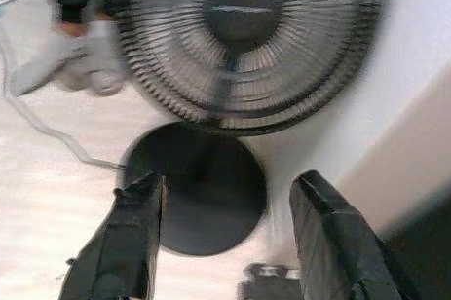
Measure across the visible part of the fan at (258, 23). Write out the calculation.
Actual size ≈ 31.2 cm
Endpoints: (119, 23), (375, 23)
Size in the image = 375 - 119 = 256 px
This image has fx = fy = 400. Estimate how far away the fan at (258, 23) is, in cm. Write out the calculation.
Distance = focal length × actual size / size in the image = 400 × 31.2 / 256 = 48.8 cm
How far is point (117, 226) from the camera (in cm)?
7.7
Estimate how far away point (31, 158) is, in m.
0.878
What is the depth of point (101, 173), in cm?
87.7
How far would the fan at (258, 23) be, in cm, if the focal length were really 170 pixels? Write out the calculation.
Distance = focal length × actual size / size in the image = 170 × 31.2 / 256 = 20.7 cm
